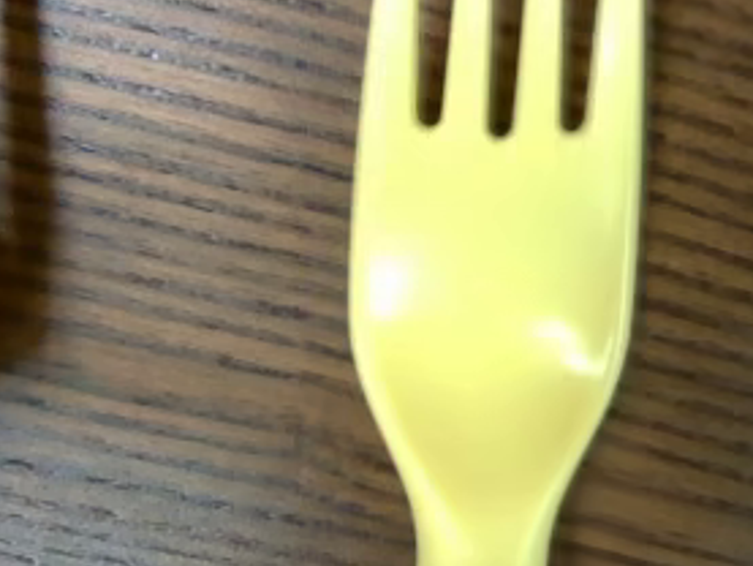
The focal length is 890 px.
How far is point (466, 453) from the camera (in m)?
0.081
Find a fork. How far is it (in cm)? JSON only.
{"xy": [493, 216], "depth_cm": 7.7}
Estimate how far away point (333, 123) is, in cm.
8.1
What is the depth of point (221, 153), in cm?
8.2
